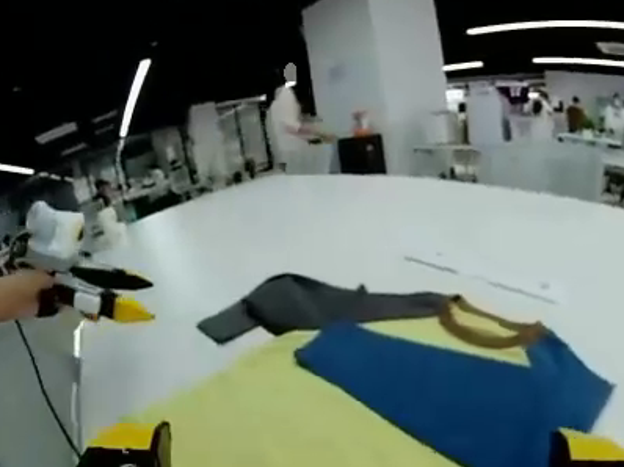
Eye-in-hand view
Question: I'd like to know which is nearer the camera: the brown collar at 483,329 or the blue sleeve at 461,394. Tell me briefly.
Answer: The blue sleeve.

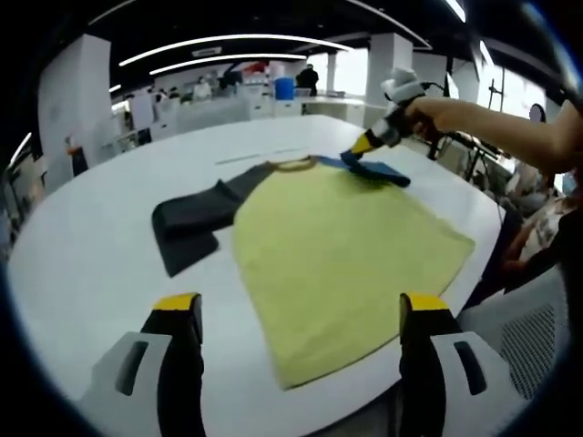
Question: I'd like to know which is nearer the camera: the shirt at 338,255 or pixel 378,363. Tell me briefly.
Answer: Pixel 378,363.

